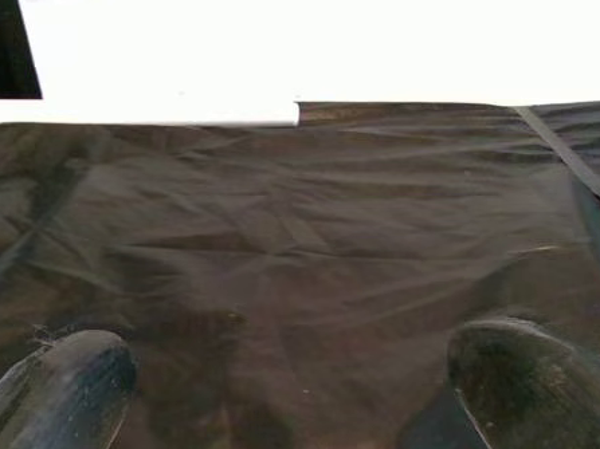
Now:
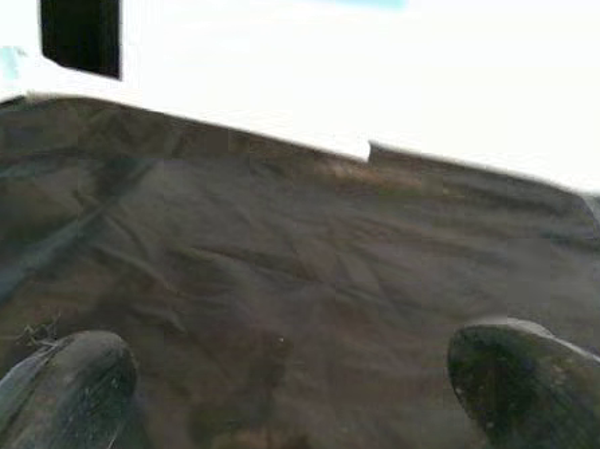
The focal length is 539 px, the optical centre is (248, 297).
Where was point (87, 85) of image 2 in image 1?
[5, 111]
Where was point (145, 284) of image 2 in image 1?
[88, 293]
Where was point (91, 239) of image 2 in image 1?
[28, 259]
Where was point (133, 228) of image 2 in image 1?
[69, 241]
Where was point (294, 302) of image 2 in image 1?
[240, 276]
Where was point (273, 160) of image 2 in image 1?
[203, 143]
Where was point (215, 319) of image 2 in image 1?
[163, 311]
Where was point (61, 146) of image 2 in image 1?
out of view
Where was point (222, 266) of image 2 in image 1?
[163, 257]
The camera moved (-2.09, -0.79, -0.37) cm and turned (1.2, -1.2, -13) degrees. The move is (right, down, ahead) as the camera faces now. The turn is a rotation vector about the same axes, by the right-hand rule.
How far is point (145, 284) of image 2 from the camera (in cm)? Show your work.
Same point in image 1: (88, 293)
Lens distortion: small
With the camera's turn undone = (88, 293) rotated by (-1.2, 1.2, 13) degrees = (104, 270)
Shift in x = 104 - 145 = -41 px
Pixels from centre = 104 - 248 = -144 px
Depth = (focal length * move right - pixels from centre * move ahead) / shift = (539 * (-2.09) - (-144) * (-0.37)) / (-41) = (-1126.51 - 53.28) / (-41) = -1179.79 / (-41) = 28.8 cm
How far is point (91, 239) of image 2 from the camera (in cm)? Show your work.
Same point in image 1: (28, 259)
Lens distortion: small
With the camera's turn undone = (28, 259) rotated by (-1.2, 1.2, 13) degrees = (54, 224)
Shift in x = 54 - 91 = -37 px
Pixels from centre = 54 - 248 = -194 px
Depth = (focal length * move right - pixels from centre * move ahead) / shift = (539 * (-2.09) - (-194) * (-0.37)) / (-37) = (-1126.51 - 71.78) / (-37) = -1198.29 / (-37) = 32.4 cm
